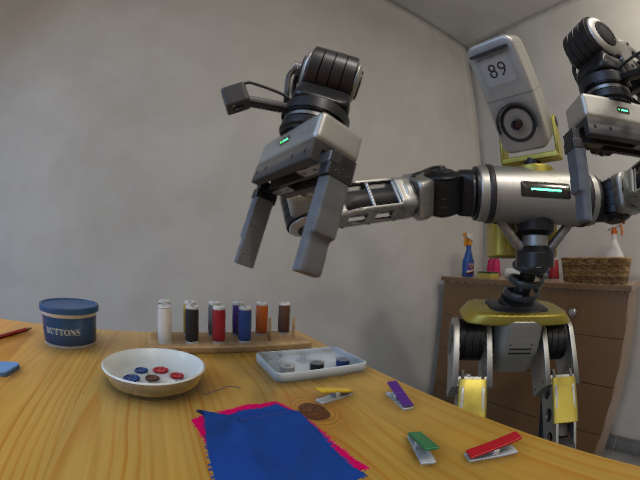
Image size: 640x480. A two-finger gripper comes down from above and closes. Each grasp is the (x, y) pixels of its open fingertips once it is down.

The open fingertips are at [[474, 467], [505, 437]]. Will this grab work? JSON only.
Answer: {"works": false, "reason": "slips"}

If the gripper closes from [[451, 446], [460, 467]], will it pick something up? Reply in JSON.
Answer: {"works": false, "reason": "misses"}

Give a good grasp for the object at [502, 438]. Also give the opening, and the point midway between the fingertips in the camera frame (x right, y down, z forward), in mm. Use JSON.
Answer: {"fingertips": [[484, 441], [501, 462]], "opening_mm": 33, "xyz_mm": [134, 164, 182]}

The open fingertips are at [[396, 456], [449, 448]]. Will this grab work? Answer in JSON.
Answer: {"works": true}

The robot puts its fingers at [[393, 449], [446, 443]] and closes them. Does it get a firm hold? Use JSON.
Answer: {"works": true}

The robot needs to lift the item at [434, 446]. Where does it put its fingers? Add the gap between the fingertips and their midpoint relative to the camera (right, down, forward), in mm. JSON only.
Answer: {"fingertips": [[400, 448], [440, 444]], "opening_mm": 33, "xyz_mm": [79, 163, 204]}

